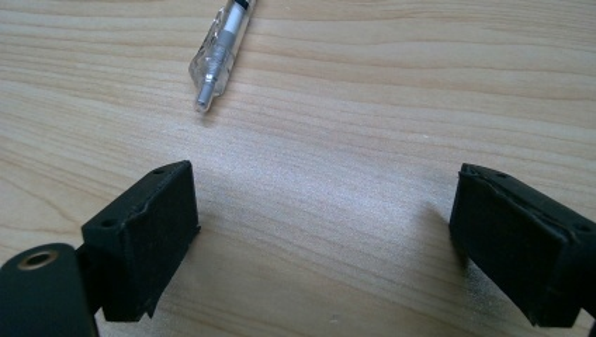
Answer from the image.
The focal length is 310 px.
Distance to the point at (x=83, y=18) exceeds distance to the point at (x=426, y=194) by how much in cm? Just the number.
3.9
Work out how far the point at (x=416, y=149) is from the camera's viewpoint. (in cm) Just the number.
11.4
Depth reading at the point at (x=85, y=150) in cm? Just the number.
11.3
